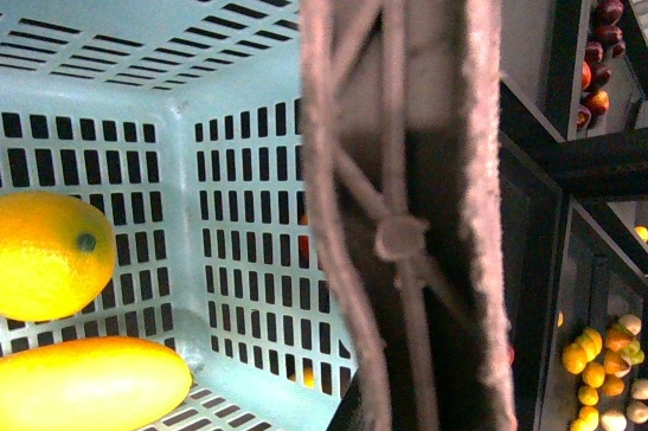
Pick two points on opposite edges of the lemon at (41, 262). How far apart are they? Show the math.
True span: about 6.5 cm
Opposite edges: (41, 191), (41, 321)
Span in the image = 321 - 191 = 130 px
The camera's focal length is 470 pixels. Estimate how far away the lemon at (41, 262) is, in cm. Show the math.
Distance from the camera = focal length * true span / span in the image = 470 * 6.5 / 130 = 23.5 cm
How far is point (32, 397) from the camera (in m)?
0.235
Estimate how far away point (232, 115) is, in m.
0.292
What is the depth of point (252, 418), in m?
0.309
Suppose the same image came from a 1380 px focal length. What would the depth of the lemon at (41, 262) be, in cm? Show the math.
Distance from the camera = focal length * true span / span in the image = 1380 * 6.5 / 130 = 69.0 cm
